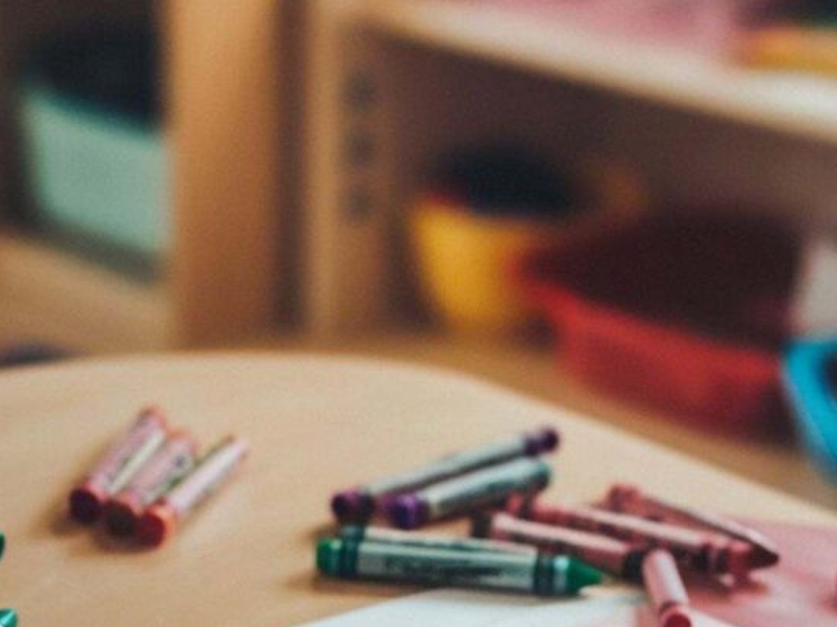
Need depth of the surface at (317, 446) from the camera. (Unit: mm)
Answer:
1010 mm
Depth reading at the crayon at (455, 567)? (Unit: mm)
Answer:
914 mm
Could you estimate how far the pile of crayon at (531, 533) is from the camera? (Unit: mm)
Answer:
936 mm
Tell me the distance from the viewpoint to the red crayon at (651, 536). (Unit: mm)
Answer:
936 mm
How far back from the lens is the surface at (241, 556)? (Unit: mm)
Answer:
930 mm
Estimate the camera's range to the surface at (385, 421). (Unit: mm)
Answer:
1035 mm
